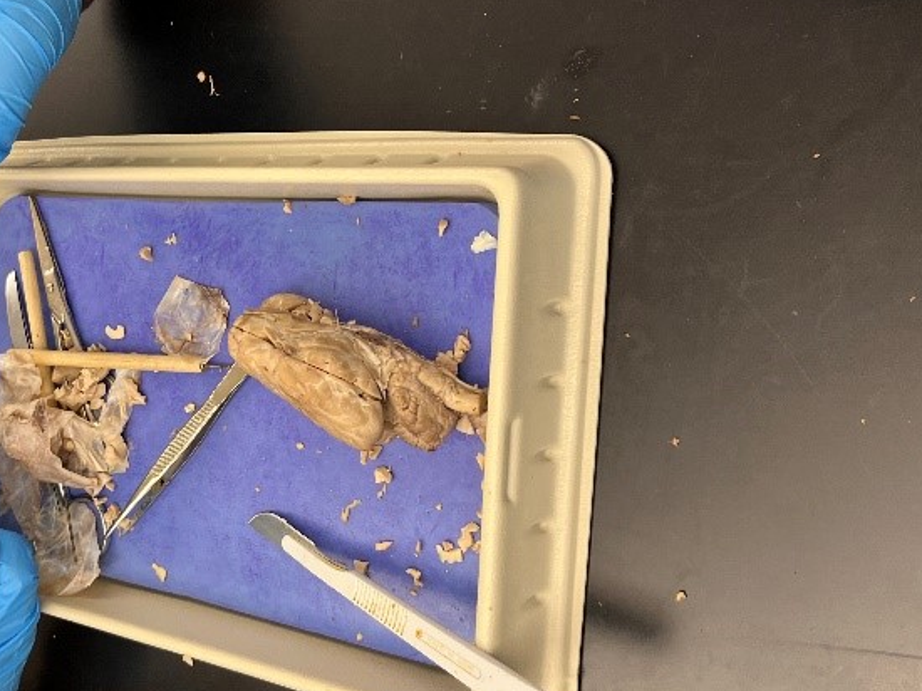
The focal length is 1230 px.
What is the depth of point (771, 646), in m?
0.422
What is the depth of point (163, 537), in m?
0.511
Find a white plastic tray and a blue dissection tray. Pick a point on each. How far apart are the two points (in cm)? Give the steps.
White plastic tray: pixel (515, 430), depth ≈ 41.1 cm
Blue dissection tray: pixel (260, 423), depth ≈ 48.5 cm
Gap in the image plane ≈ 8.6 cm
Depth gap = 48.5 - 41.1 = 7.4 cm
Straight-line distance = √(gap in the image plane² + depth gap²) = √(8.6² + 7.4²) = 11.3 cm
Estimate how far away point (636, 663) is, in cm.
44.6
